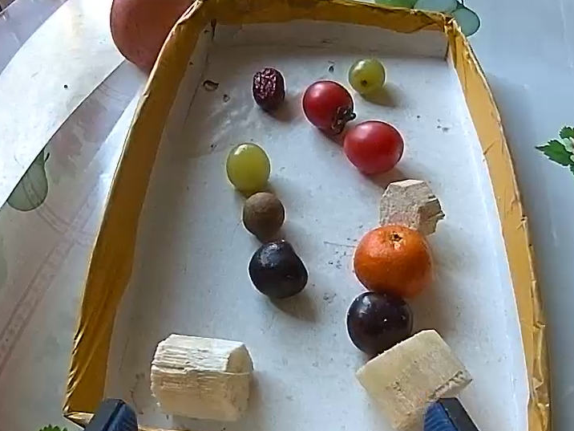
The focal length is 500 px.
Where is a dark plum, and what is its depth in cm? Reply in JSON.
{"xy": [378, 322], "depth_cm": 20.0}
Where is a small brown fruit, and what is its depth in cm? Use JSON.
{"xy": [262, 213], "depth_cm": 23.6}
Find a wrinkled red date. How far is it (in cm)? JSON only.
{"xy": [268, 87], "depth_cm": 29.0}
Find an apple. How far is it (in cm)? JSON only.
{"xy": [148, 19], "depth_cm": 30.7}
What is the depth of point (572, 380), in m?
0.203
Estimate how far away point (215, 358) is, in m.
0.184
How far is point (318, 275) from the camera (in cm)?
23.9
